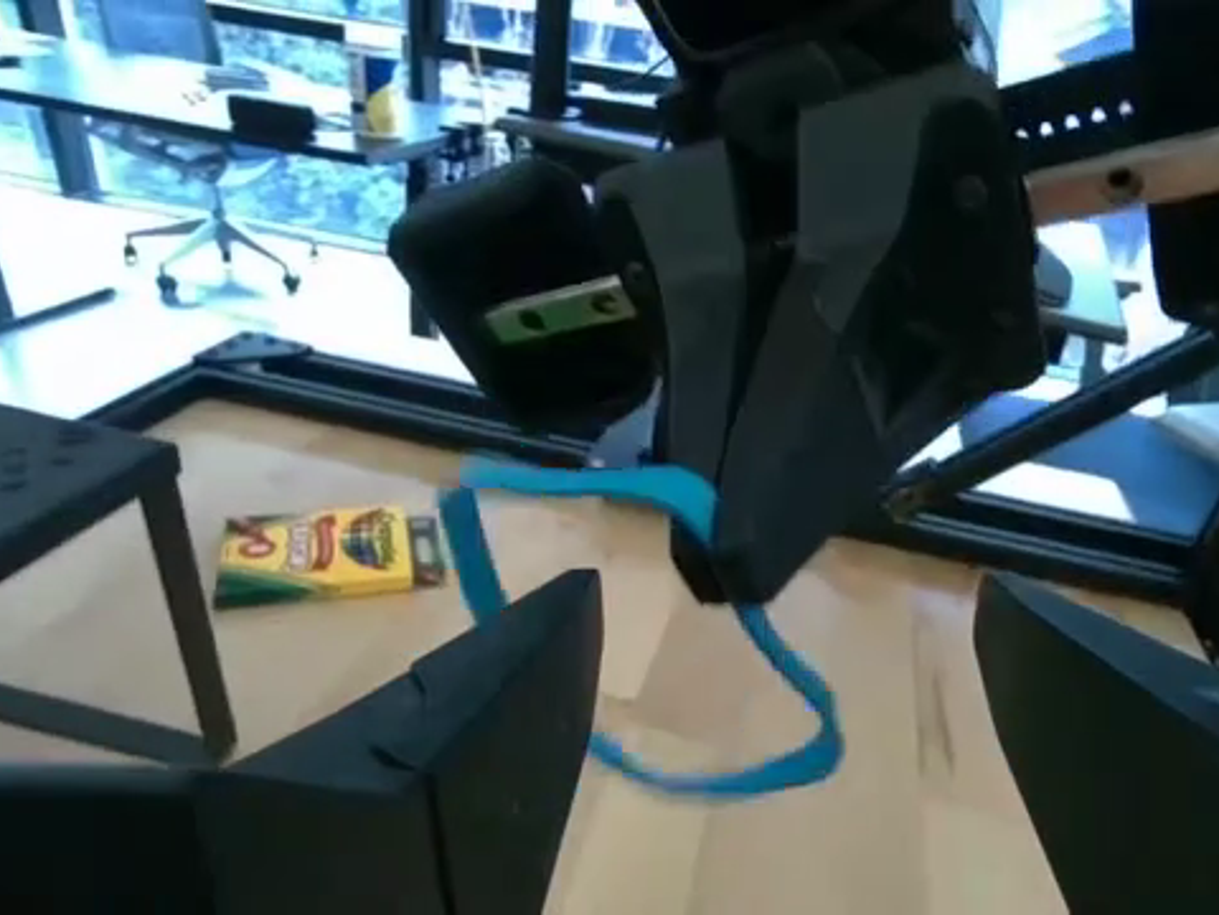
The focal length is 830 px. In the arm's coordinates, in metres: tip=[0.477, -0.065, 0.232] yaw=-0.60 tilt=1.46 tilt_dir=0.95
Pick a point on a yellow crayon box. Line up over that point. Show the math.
Yellow crayon box: at (328, 555)
Going straight down, the gripper lands at: (786, 609)
Error right in the image ≈ -0.190 m
Error up in the image ≈ 0.298 m
Image right, in the arm's axes = (cos(yaw), sin(yaw)) = (cos(-0.60), sin(-0.60)) = (0.825, -0.565)
Image up, in the arm's axes = (-sin(yaw), cos(yaw)) = (0.565, 0.825)
Move = error right * image right + error up * image up = -0.190 * (0.825, -0.565) + 0.298 * (0.565, 0.825) = (0.012, 0.353) m
Goal = tip + move = (0.477, -0.065) + (0.012, 0.353) = (0.489, 0.288) m
Distance to move = sqrt(0.012^2 + 0.353^2) = 0.353 m
Already lined up (within 0.02 m)? 0.353 >= 0.02, so no
